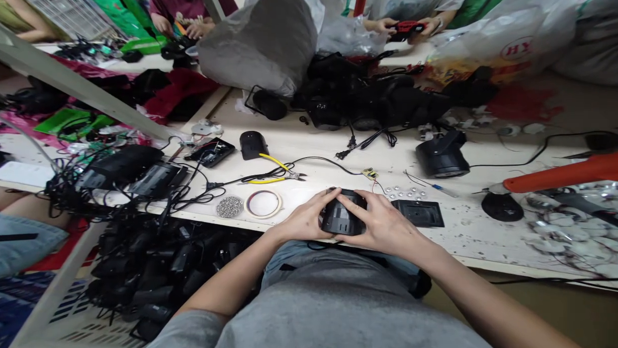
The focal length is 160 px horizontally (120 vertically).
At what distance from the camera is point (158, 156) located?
39.0cm

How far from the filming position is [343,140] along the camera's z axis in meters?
0.47

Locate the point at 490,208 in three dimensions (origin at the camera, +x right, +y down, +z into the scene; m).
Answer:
(0.399, 0.101, 0.374)

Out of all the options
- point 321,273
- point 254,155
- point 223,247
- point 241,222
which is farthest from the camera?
point 223,247

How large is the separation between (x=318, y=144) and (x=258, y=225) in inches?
12.86

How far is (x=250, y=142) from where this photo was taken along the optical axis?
1.389 feet

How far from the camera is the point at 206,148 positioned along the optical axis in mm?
427

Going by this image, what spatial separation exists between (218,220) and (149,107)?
0.50 metres

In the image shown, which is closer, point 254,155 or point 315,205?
point 315,205

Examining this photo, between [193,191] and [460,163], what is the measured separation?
0.63 metres

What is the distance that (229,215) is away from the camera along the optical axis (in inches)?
14.36

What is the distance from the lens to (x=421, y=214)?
34.9 cm

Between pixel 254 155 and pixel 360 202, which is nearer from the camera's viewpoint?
pixel 360 202

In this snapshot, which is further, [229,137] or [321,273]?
[229,137]

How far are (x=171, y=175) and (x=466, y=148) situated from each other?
30.21 inches

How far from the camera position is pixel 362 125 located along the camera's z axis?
447 mm

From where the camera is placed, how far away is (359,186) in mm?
399

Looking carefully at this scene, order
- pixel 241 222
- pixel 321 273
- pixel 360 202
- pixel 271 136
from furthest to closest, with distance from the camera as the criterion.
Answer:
pixel 271 136 > pixel 241 222 > pixel 360 202 > pixel 321 273

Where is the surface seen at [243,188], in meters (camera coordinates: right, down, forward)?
(-0.173, 0.049, 0.397)

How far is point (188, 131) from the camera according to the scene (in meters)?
0.47

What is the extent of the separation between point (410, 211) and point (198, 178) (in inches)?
21.17

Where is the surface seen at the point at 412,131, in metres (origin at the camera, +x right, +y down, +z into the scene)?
(0.297, -0.161, 0.472)

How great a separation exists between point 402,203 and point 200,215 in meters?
0.47
